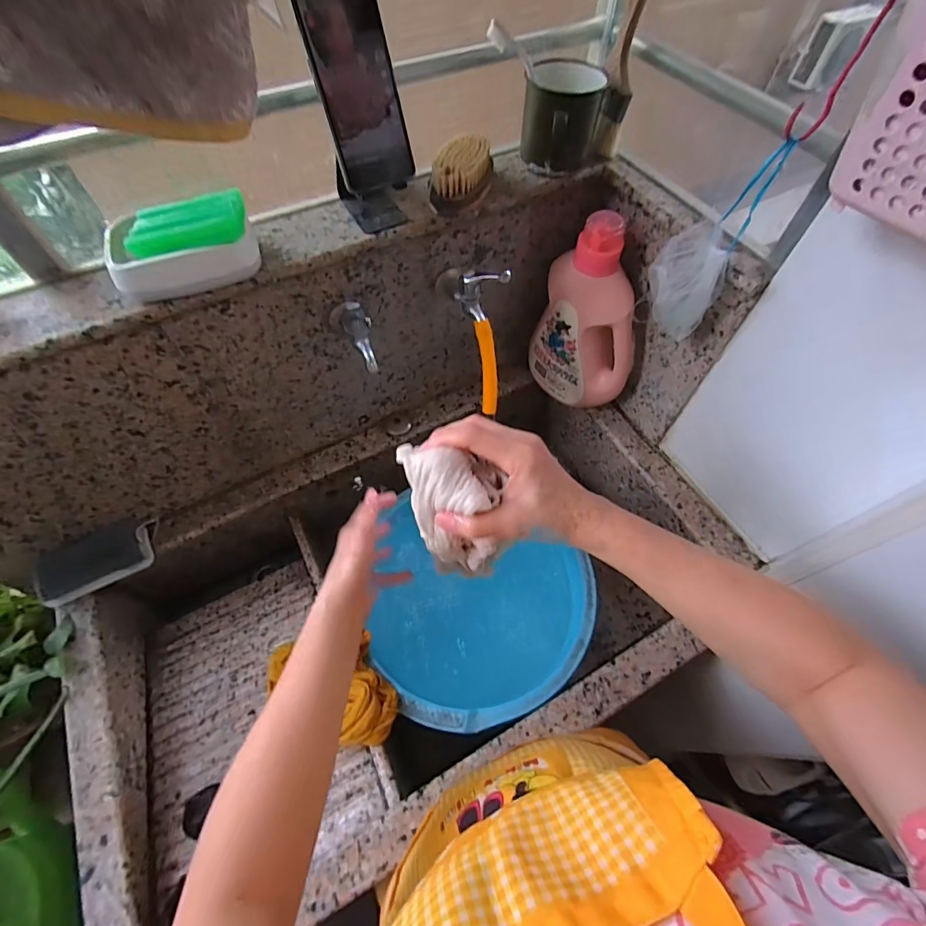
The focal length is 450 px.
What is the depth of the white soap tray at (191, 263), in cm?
44.9
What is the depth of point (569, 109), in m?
0.497
